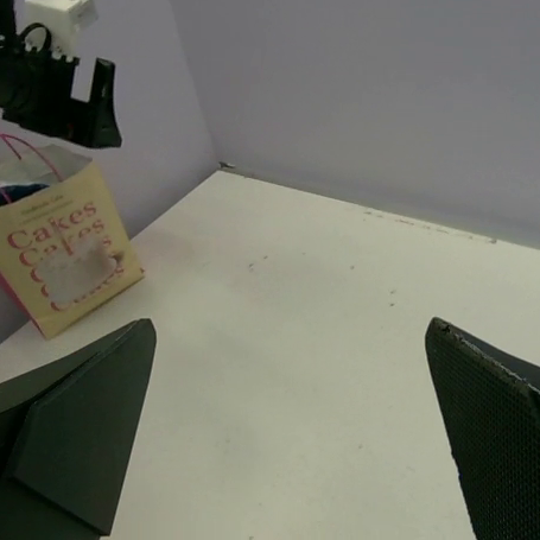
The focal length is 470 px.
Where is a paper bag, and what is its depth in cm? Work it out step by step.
Pixel: (57, 248)
Edges: (2, 163), (97, 305)
Size in pixels = sqrt((97 - 2)^2 + (305 - 163)^2) = 171 px
Physical size ≈ 28.2 cm
Distance = focal length * physical size / size in pixels = 470 * 28.2 / 171 = 77.5 cm
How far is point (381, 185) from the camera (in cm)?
91.2
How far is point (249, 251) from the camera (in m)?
0.878
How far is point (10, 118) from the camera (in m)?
0.504
